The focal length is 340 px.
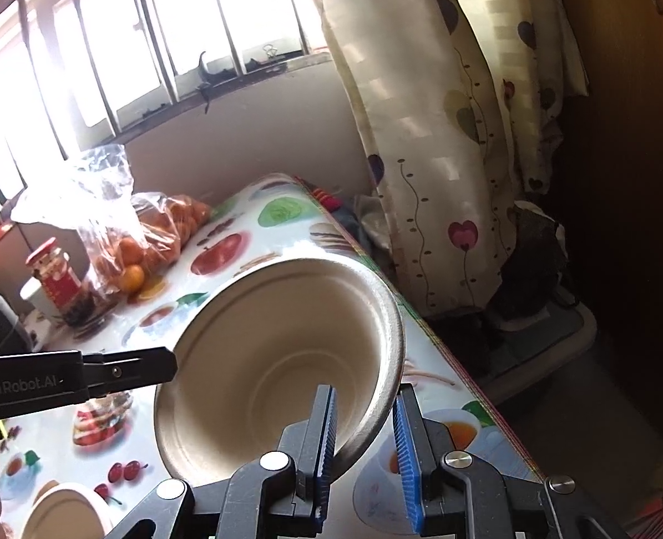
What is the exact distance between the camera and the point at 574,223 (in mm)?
693

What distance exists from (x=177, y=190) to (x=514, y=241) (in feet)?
2.058

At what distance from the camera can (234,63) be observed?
578 millimetres

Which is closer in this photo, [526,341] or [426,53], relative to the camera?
[426,53]

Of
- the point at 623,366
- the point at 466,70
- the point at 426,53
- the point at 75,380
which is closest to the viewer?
the point at 75,380

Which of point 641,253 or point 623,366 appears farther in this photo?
point 623,366

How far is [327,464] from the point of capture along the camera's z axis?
3.15 inches

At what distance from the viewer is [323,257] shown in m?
0.178

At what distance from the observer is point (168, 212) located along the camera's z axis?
1.601 ft

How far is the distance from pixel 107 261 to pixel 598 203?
952 millimetres

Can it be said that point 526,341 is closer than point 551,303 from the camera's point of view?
Yes

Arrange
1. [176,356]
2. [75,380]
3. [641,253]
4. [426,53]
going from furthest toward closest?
[641,253] > [426,53] > [176,356] > [75,380]

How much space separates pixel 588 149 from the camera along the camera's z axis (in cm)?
56.8

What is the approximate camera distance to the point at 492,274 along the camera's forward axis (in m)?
0.439

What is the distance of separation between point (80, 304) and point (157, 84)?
0.506 metres

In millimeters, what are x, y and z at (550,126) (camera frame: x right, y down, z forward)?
(485, -345, 616)

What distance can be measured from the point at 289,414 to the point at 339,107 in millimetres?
632

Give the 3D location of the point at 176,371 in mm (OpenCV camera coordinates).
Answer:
(-82, 51, 160)

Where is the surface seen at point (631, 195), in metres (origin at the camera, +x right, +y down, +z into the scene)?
(0.611, -0.177, 0.493)

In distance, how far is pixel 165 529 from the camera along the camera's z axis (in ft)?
0.162

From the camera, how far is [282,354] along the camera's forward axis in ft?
0.624

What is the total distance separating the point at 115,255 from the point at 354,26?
453mm

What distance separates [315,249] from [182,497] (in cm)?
30.4
